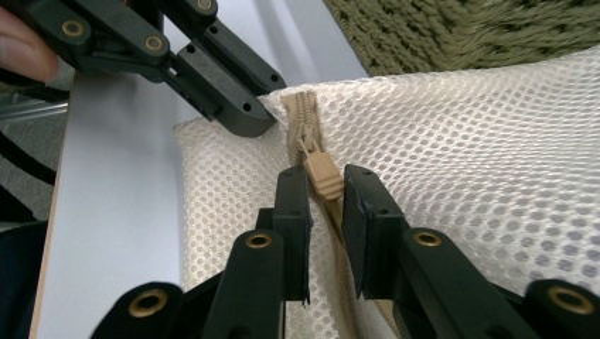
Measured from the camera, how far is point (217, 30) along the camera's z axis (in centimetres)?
12.4

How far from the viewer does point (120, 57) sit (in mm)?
107

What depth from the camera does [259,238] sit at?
0.213 ft

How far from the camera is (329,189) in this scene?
9.0cm

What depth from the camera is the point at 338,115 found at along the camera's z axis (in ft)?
0.326

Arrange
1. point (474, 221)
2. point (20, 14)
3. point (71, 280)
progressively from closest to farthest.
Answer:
point (474, 221) → point (20, 14) → point (71, 280)

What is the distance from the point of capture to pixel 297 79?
7.84 inches

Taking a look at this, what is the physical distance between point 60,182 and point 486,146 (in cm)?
19.9

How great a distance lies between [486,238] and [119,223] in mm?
154

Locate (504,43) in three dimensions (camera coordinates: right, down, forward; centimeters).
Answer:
(8.7, -5.4, 12.9)

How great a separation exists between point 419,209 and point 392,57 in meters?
0.108

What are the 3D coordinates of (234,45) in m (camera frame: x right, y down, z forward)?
(-0.026, -0.051, 0.125)

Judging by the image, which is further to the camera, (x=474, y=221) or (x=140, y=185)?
(x=140, y=185)

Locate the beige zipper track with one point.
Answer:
(300, 117)

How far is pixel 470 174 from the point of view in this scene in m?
0.090

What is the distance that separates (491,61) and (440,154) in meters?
0.070

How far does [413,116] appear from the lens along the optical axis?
10.2 centimetres

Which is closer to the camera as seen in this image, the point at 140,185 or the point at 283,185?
the point at 283,185
